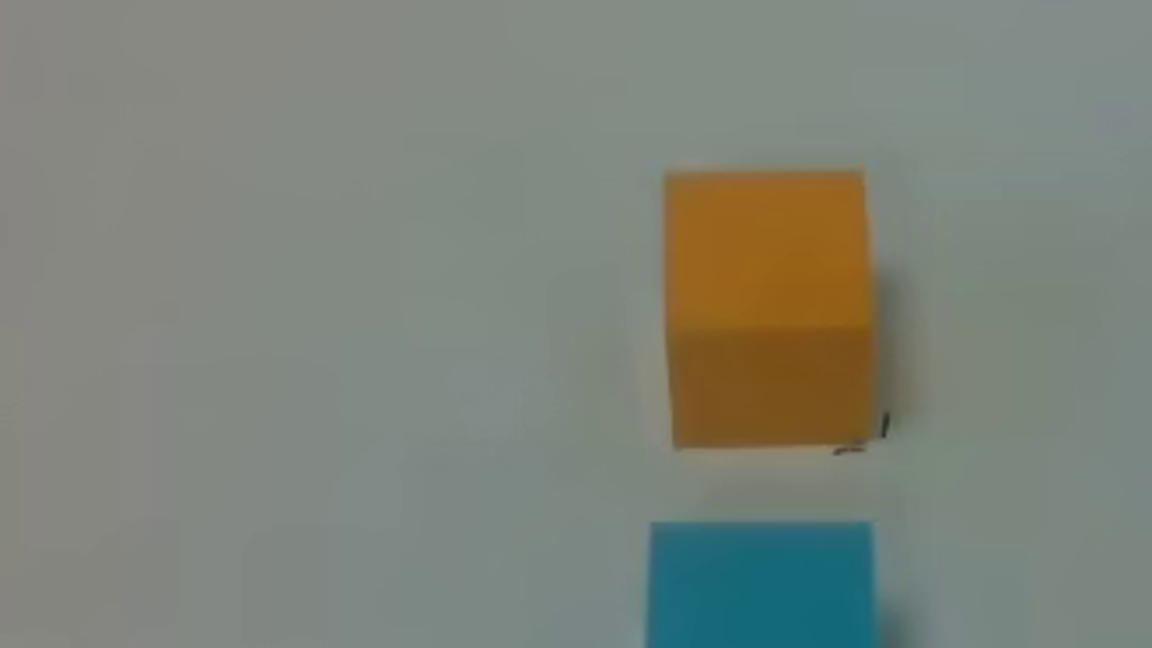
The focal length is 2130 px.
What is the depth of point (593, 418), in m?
0.445
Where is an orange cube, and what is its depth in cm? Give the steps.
Location: (768, 274)
Edges: (770, 173), (770, 443)
Apparent span = 443 − 173 = 270 px
Real span ≈ 5.5 cm
Distance = focal length × real span ÷ apparent span = 2130 × 5.5 ÷ 270 = 43.4 cm
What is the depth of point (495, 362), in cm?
45.2
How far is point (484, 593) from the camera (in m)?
0.420
